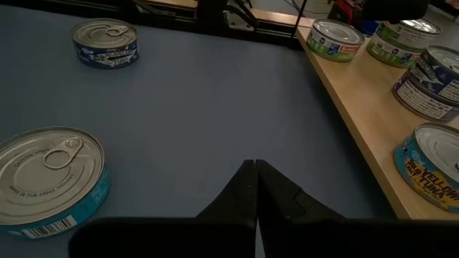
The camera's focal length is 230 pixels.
required lateral move for the blue-labelled tin @ (434, 168): right
TCP to the blue-labelled tin @ (434, 168) along tool axis (centimeters): 7.8
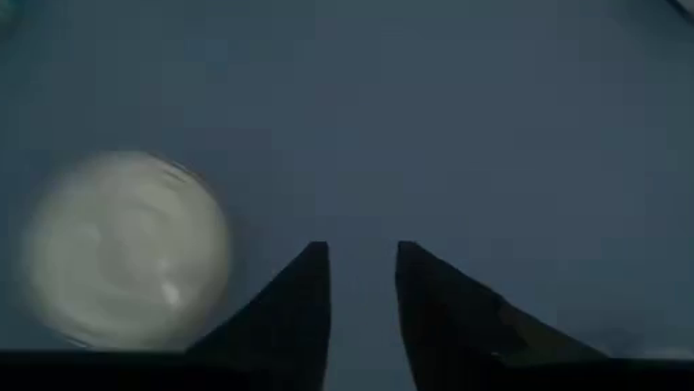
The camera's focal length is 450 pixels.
required lateral move for the tin @ (124, 253): left
TCP to the tin @ (124, 253) along tool axis (centimeters): 7.0
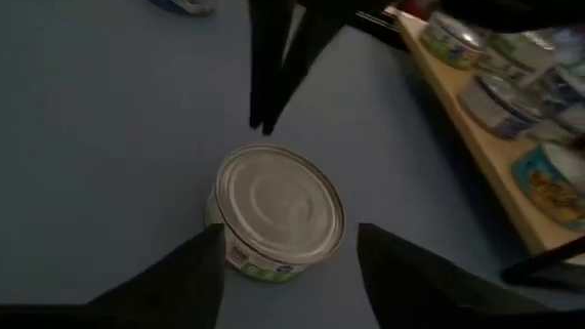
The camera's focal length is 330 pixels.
TCP to the green-labelled tin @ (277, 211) along tool axis (centimeters): 6.6
